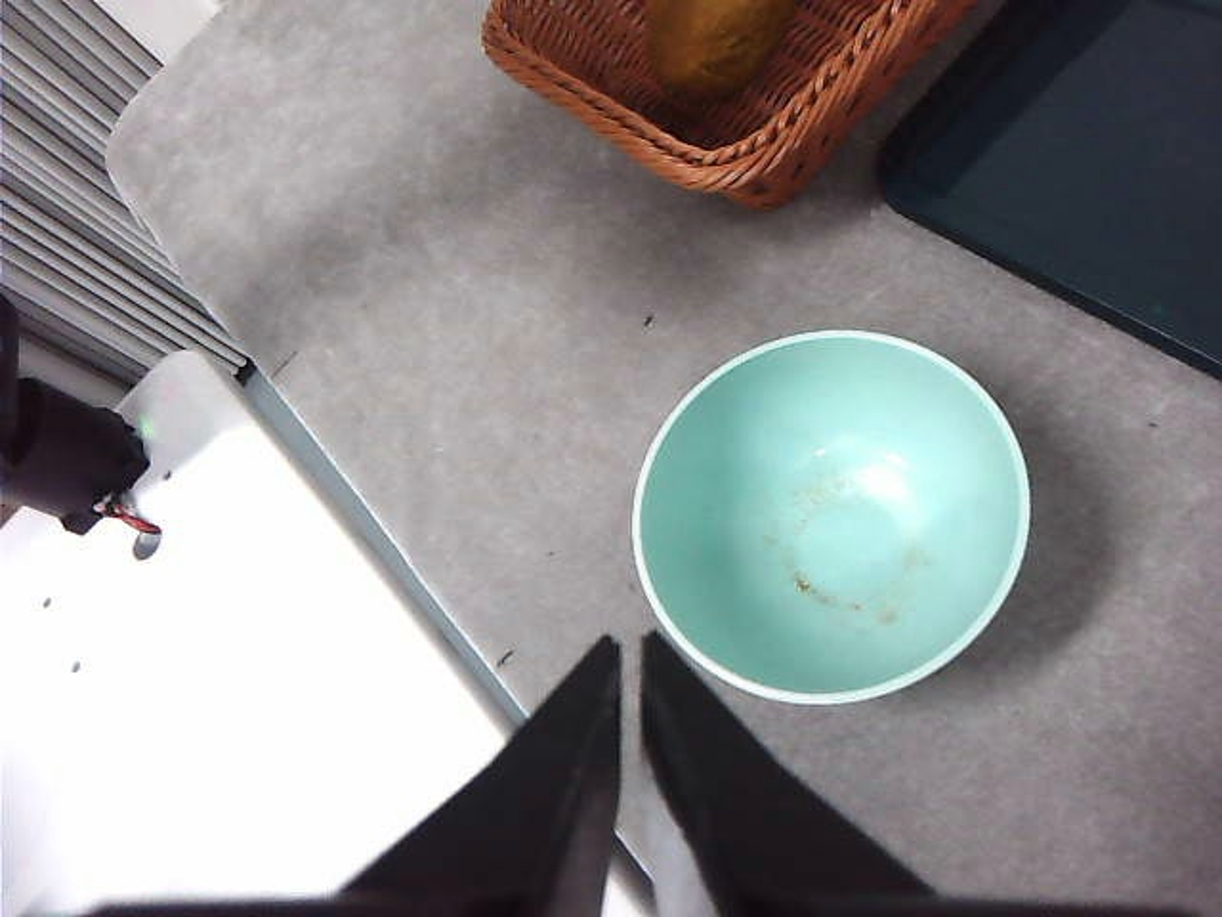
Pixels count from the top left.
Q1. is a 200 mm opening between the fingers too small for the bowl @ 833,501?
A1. No.

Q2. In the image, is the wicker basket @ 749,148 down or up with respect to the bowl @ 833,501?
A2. Up.

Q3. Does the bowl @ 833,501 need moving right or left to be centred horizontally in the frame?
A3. Left.

